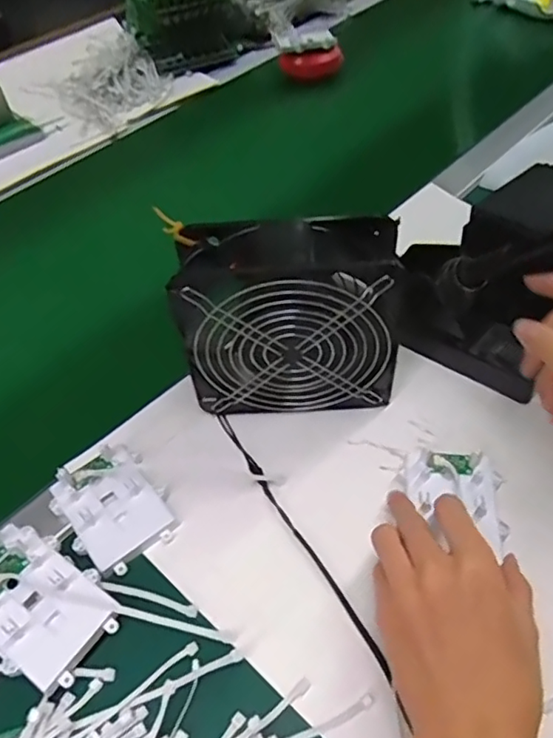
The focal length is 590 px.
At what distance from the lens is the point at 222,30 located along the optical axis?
2.948 feet

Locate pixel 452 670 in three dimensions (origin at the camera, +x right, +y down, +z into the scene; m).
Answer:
(0.085, 0.146, 0.286)

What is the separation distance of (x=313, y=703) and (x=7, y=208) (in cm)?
65.7

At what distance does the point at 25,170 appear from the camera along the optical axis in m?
0.757

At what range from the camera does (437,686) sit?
28.5cm

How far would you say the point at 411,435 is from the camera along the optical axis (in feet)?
1.487

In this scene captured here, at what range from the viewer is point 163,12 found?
872 millimetres

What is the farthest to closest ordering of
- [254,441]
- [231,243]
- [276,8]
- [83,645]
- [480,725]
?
[276,8]
[254,441]
[231,243]
[83,645]
[480,725]

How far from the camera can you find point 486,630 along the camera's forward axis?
11.46 inches

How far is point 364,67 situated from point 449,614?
167.5 centimetres

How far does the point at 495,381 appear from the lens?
0.466m

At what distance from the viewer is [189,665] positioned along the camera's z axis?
35.1 centimetres

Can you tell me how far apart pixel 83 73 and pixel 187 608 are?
80.0 centimetres

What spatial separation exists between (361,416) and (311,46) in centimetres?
59.6

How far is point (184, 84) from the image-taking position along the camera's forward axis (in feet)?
2.868

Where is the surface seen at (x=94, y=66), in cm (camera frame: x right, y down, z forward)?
(-27.0, -44.8, 87.5)

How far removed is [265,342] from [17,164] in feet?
1.805

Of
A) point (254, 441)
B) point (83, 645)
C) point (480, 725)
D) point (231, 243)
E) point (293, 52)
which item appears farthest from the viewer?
point (293, 52)

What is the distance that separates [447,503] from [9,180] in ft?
2.210

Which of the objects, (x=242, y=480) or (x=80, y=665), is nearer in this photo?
(x=80, y=665)

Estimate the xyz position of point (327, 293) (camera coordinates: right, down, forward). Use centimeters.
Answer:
(3.2, -4.8, 37.2)

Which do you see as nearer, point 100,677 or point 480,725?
point 480,725
